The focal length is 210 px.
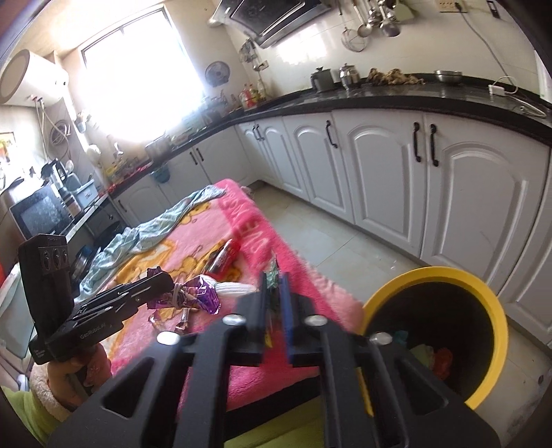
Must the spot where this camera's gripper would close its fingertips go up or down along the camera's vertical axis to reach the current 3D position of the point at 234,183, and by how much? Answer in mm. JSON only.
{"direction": "up", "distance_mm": 200}

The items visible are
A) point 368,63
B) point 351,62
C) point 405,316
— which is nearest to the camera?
point 405,316

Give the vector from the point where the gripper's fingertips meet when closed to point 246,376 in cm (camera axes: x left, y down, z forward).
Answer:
(3.8, 16.0, 9.6)

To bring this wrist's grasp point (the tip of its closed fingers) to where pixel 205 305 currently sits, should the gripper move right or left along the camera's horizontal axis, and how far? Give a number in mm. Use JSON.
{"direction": "left", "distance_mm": 67}

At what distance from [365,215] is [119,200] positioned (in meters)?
1.851

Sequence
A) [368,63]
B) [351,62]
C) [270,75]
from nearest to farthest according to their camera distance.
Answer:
[368,63], [351,62], [270,75]

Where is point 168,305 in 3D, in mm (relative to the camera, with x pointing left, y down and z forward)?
(106, 79, 182)

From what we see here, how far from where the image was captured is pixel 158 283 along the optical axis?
173mm

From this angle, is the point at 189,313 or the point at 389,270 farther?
the point at 389,270

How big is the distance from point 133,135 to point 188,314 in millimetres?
2151

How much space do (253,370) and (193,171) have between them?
1.747 m

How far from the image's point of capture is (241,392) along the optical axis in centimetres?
20.7

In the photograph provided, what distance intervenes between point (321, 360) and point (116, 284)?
702mm

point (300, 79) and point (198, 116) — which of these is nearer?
point (300, 79)

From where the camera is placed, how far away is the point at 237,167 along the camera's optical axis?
6.158 ft

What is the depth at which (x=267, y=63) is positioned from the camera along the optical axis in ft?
5.237

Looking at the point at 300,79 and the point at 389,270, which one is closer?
the point at 389,270

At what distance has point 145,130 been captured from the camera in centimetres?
172.1

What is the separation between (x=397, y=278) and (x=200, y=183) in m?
1.756

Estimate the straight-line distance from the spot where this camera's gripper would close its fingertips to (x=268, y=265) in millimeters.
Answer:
249

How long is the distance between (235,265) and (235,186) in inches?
16.10

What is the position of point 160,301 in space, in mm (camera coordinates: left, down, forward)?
(113, 74, 179)

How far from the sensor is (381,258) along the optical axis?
94.2 centimetres

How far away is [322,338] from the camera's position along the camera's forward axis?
65mm

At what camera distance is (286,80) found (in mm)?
1572

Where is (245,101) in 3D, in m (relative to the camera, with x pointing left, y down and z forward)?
(0.290, -1.270, 1.854)

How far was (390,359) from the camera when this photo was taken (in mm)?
50
